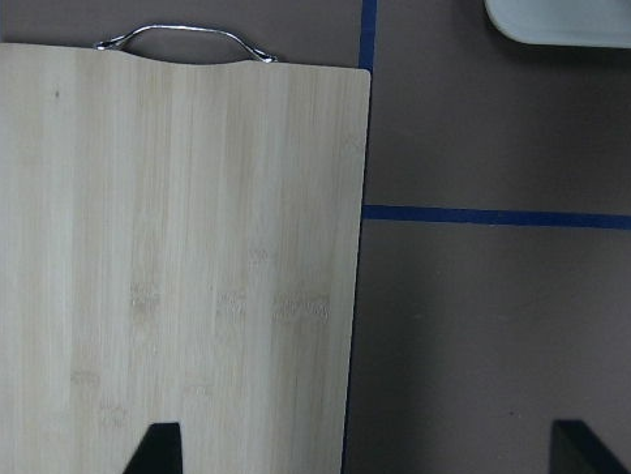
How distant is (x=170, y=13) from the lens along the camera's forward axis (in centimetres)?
37.6

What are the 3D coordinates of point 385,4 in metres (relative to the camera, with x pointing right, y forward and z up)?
(0.045, 0.383, 0.149)

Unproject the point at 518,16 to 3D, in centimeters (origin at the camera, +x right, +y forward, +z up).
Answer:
(13.1, 38.4, 14.2)

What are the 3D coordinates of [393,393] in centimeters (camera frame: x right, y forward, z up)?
(5.5, 43.4, -11.1)

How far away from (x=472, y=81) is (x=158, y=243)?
23.2 centimetres

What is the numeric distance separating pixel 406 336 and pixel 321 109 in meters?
0.168

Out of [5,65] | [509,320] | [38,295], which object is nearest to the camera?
[5,65]

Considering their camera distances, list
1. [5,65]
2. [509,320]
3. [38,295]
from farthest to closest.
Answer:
[509,320]
[38,295]
[5,65]

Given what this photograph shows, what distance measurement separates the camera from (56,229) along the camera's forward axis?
387 millimetres

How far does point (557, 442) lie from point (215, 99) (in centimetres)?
29.7

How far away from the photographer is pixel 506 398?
44.0 centimetres

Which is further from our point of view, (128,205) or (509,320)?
(509,320)

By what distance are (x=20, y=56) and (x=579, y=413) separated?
1.480ft

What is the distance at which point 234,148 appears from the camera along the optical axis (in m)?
0.385

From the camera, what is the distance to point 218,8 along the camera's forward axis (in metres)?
0.377

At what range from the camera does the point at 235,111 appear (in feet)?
1.250

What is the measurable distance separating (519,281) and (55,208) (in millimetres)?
315

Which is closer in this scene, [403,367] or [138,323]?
[138,323]

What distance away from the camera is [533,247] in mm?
419

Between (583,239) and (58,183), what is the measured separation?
353 mm

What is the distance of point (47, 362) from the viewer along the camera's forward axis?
403 millimetres

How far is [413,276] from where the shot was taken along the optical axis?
1.372 ft

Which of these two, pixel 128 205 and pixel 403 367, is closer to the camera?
pixel 128 205
